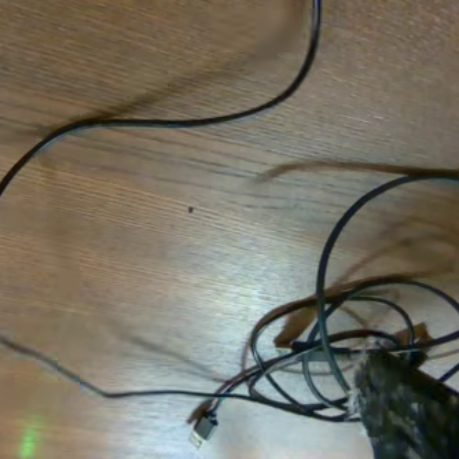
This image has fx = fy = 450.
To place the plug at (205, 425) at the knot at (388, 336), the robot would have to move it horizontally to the right in the image.
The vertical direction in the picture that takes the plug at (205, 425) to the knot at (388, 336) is up.
